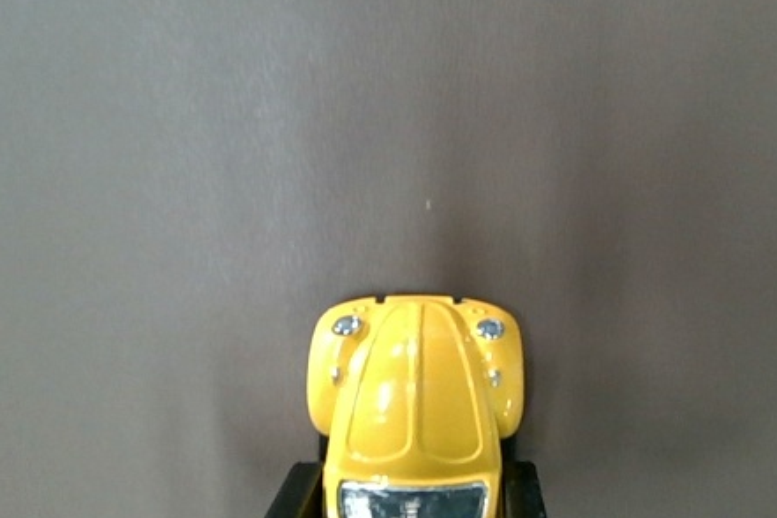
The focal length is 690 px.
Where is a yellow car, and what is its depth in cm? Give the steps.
Pixel: (416, 374)
Endpoints: (325, 475), (499, 475)
Span in the image = 499 - 325 = 174 px
Physical span ≈ 3.4 cm
Distance = focal length × physical span / span in the image = 690 × 3.4 / 174 = 13.5 cm
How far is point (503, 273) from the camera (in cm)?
15.8
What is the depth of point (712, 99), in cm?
15.6
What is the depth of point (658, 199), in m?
0.158
